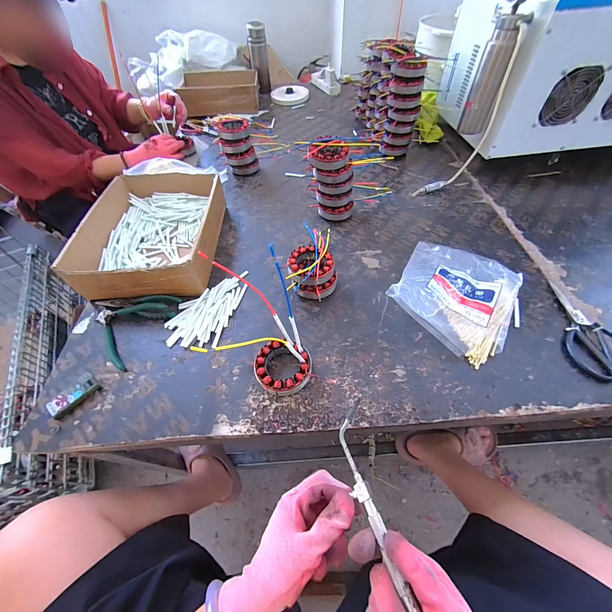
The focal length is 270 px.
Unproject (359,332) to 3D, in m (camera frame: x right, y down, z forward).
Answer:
(0.094, 0.047, 0.484)

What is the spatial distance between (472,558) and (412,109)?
988mm

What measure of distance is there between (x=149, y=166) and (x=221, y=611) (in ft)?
2.69

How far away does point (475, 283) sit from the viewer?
1.728 feet

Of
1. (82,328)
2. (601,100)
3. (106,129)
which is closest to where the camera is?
(82,328)

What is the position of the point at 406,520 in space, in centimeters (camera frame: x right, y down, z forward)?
(28.4, 60.6, 77.4)

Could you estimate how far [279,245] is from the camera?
0.62 m

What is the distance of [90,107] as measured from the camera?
85.6cm

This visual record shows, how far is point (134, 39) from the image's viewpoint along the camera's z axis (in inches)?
53.93

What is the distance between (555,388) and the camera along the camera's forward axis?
41.1 centimetres

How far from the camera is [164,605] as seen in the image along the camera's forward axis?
13.07 inches

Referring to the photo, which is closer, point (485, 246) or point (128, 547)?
point (128, 547)

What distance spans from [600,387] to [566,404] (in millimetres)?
68

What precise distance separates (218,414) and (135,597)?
211 millimetres

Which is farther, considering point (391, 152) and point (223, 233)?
point (391, 152)

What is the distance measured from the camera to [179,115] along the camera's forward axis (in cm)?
84.4

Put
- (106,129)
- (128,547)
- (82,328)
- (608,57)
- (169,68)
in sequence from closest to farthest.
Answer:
(128,547), (82,328), (608,57), (106,129), (169,68)

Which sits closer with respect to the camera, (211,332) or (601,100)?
(211,332)

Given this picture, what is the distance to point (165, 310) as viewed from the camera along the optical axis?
1.676 feet

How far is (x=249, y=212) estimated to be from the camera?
2.304 feet

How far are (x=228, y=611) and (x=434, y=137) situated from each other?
1121 mm

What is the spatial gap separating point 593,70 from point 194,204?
94.6 cm

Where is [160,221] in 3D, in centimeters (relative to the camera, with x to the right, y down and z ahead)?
(-35.1, -20.5, 66.2)
